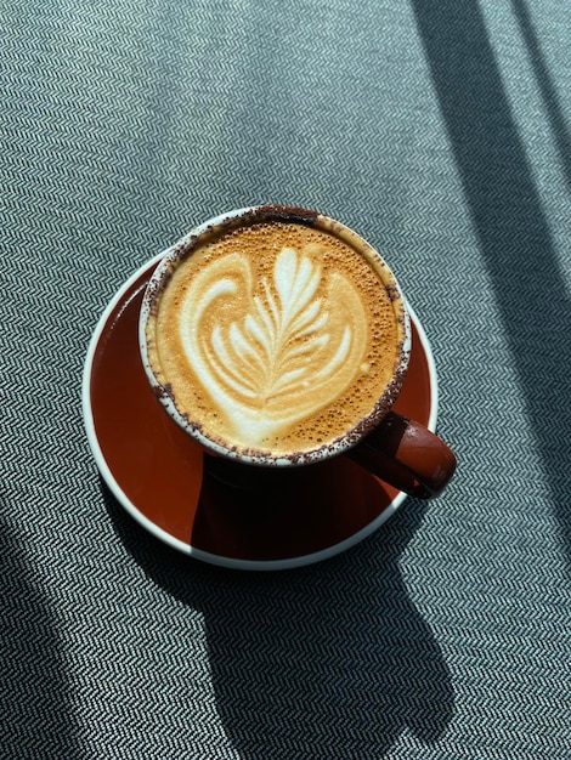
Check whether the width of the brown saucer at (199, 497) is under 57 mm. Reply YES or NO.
NO.
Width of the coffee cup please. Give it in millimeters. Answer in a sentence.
In reality, the coffee cup is 95 mm wide.
